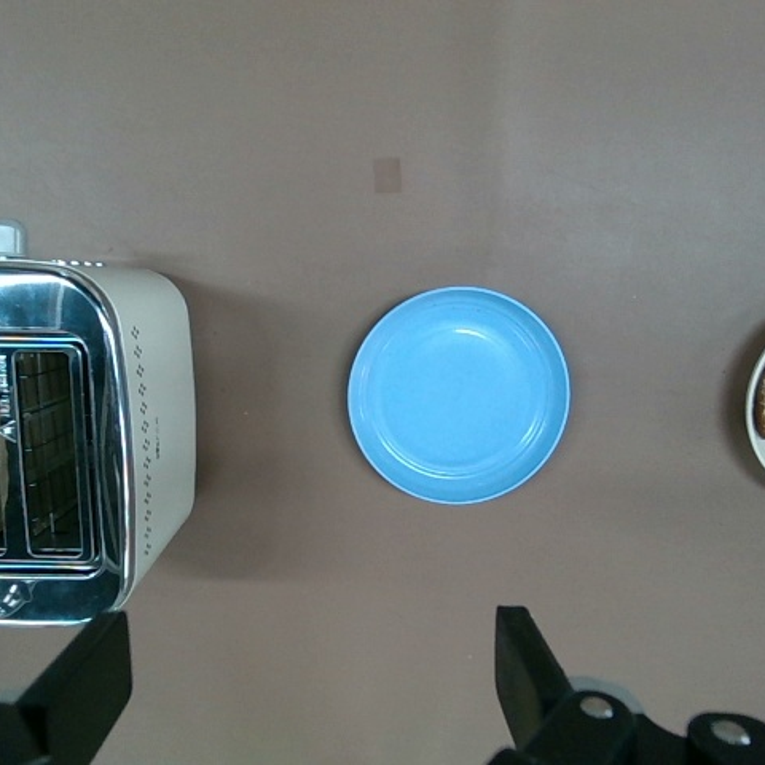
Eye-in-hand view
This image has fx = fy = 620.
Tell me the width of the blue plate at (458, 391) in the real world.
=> Approximately 20.1 centimeters.
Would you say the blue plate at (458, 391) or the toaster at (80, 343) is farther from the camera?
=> The blue plate.
